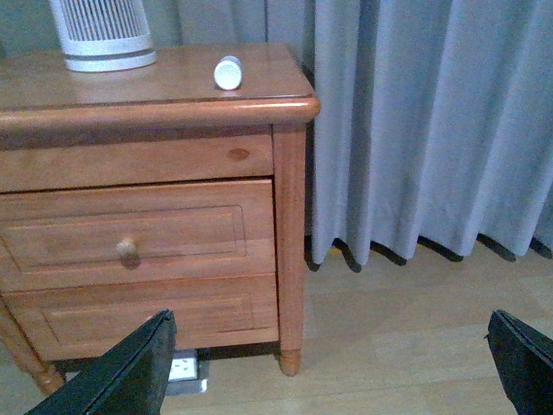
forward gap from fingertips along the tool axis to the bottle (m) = 0.391
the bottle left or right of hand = left
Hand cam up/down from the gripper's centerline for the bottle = up
